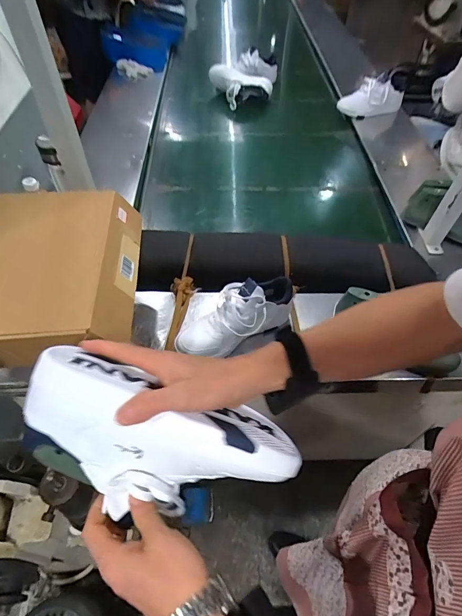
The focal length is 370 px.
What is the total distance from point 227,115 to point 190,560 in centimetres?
161.4

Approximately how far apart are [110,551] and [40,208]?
0.623 meters

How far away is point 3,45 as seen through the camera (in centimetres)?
77.7

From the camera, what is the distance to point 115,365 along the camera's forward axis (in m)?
0.377

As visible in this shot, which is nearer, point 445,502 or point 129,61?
point 445,502

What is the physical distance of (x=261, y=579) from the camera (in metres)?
1.081

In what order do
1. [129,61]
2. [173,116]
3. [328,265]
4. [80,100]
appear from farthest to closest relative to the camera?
[80,100], [129,61], [173,116], [328,265]

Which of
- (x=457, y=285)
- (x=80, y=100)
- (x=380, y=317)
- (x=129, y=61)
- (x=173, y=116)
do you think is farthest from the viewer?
(x=80, y=100)

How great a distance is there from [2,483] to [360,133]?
5.094 feet

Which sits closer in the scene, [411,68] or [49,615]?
[49,615]

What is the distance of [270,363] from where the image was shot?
0.362 metres

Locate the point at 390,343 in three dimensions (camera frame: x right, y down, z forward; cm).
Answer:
(15.9, 3.6, 36.5)

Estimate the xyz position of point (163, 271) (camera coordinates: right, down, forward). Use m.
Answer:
(-0.158, -0.085, 0.871)

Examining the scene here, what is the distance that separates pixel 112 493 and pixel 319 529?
1.030 metres

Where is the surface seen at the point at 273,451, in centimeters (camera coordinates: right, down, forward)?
(4.1, 13.6, 34.6)

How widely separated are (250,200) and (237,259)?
33.5 cm

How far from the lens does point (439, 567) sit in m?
0.291

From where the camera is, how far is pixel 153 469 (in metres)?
0.345

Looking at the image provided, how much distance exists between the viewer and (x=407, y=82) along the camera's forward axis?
1927 mm

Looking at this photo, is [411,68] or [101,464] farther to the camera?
[411,68]

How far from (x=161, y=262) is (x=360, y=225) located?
640 millimetres

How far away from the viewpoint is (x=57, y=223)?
0.699 m

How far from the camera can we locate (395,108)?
1418mm
